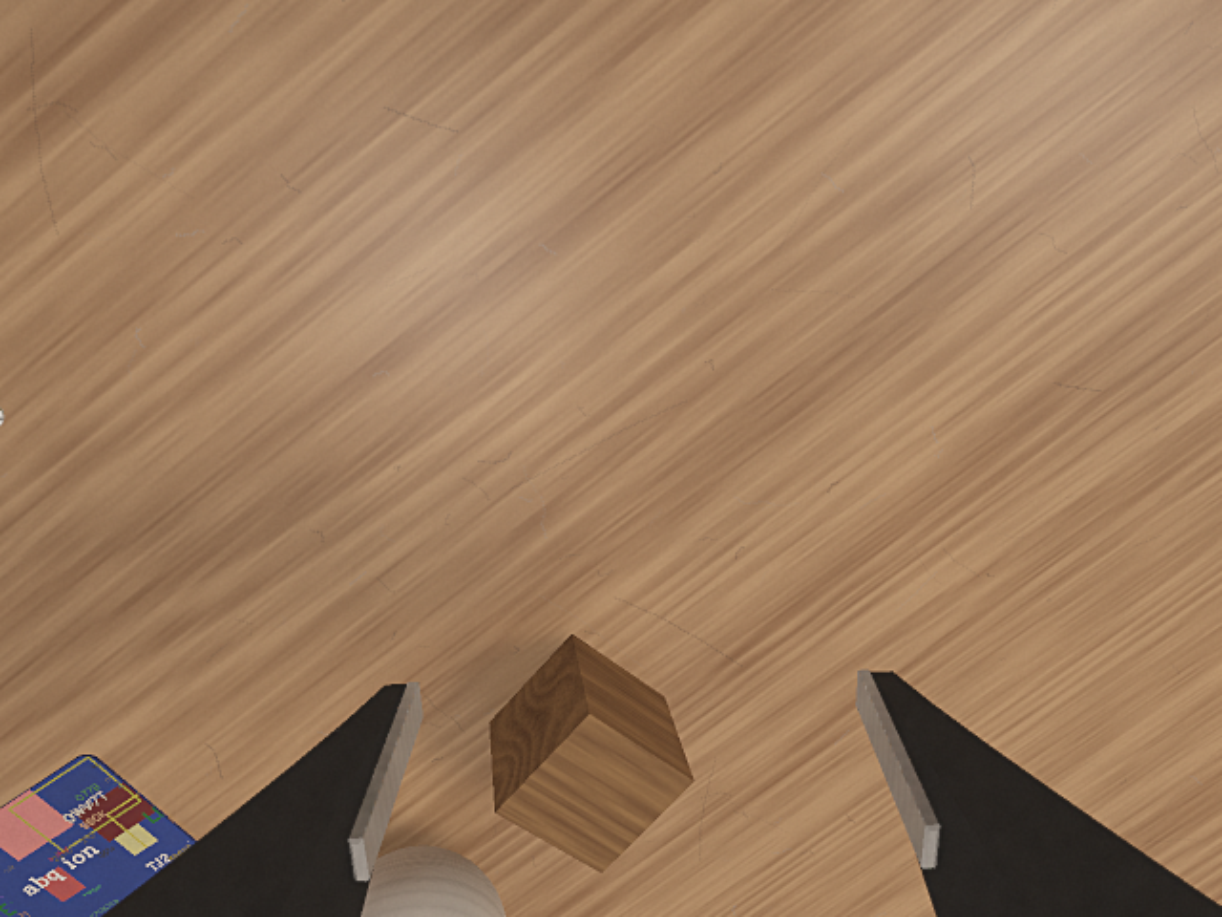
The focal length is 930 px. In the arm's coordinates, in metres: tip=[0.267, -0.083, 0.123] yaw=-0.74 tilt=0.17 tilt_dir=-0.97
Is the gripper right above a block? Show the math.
Block: at (585, 755)
Where the gripper would land: (587, 530)
Gap right in the image ≈ -0.006 m
Gap up in the image ≈ -0.037 m
Image right, in the arm's axes = (cos(yaw), sin(yaw)) = (cos(-0.74), sin(-0.74)) = (0.738, -0.674)
Image up, in the arm's axes = (-sin(yaw), cos(yaw)) = (0.674, 0.738)
Move = gap right × image right + gap up × image up = -0.006 × (0.738, -0.674) + (-0.037) × (0.674, 0.738) = (-0.029, -0.023) m
Goal = tip + move = (0.267, -0.083) + (-0.029, -0.023) = (0.238, -0.106) m
Distance to move = √((-0.029)² + (-0.023)²) = 0.037 m
Lined up (within 0.02 m)? 0.037 ≥ 0.02, so no
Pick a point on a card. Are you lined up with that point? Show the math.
Card: at (81, 843)
Where the gripper would land: (587, 530)
Gap right in the image ≈ -0.122 m
Gap up in the image ≈ -0.067 m
Image right, in the arm's axes = (cos(yaw), sin(yaw)) = (cos(-0.74), sin(-0.74)) = (0.738, -0.674)
Image up, in the arm's axes = (-sin(yaw), cos(yaw)) = (0.674, 0.738)
Move = gap right × image right + gap up × image up = -0.122 × (0.738, -0.674) + (-0.067) × (0.674, 0.738) = (-0.135, 0.033) m
Goal = tip + move = (0.267, -0.083) + (-0.135, 0.033) = (0.132, -0.050) m
Distance to move = √((-0.135)² + 0.033²) = 0.139 m
Lined up (within 0.02 m)? 0.139 ≥ 0.02, so no
